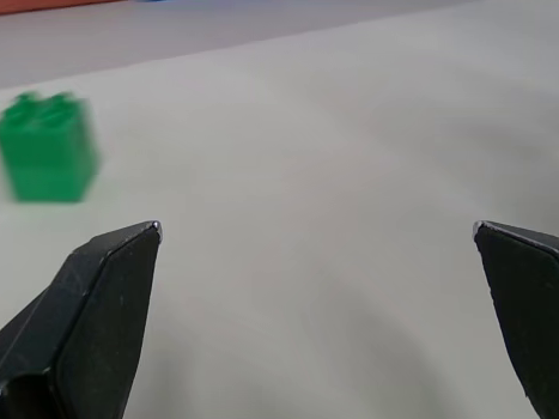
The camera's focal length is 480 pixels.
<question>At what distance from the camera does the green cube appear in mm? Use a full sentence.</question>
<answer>From the viewpoint of this photo, the green cube is 197 mm away.</answer>
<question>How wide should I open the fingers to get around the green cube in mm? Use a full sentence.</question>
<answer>Side to side, the width of the green cube is about 39 mm.</answer>
